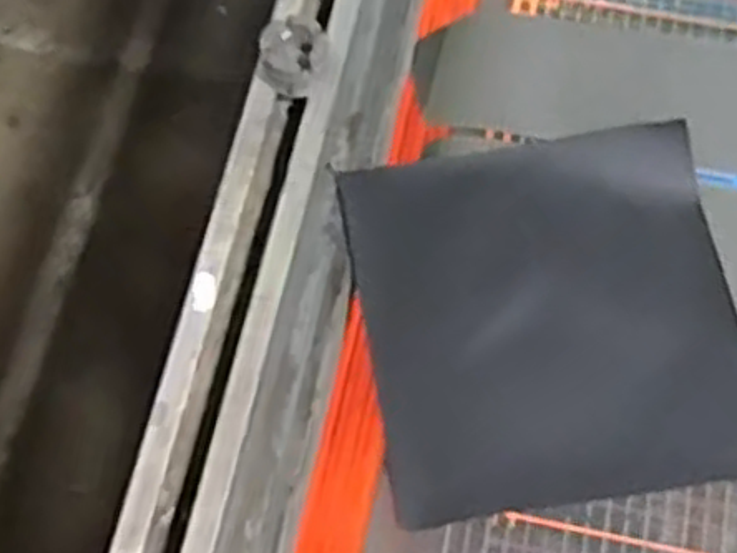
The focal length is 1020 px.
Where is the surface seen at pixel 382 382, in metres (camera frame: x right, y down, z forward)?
(0.007, 0.055, 0.530)

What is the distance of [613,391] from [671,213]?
0.331 ft

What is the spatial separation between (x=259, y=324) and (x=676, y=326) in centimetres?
21.6

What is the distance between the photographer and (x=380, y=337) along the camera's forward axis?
53.9 centimetres

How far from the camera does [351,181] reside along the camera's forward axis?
574mm

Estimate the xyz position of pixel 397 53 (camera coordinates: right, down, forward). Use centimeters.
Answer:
(1.7, -13.3, 61.2)

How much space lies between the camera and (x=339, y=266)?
0.56 meters

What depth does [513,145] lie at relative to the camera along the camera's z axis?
22.63 inches

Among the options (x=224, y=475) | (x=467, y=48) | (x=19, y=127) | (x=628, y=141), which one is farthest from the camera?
(x=19, y=127)

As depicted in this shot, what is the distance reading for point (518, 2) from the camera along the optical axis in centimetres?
61.4

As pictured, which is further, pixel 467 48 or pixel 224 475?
pixel 467 48

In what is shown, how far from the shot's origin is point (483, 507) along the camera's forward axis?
1.670 feet

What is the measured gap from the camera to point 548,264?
540mm

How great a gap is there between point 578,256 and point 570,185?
40 millimetres

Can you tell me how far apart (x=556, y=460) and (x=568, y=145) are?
0.567 feet

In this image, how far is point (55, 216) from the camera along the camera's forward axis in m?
1.32

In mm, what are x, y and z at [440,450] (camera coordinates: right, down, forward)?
(37, 88, 519)

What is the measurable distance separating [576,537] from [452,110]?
0.25 meters

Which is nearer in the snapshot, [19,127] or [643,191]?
[643,191]

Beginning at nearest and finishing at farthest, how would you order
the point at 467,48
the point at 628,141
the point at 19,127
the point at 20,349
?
1. the point at 628,141
2. the point at 467,48
3. the point at 20,349
4. the point at 19,127

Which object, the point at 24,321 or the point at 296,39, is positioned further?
the point at 24,321

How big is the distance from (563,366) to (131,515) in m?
0.23

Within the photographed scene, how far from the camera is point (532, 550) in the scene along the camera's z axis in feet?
1.66
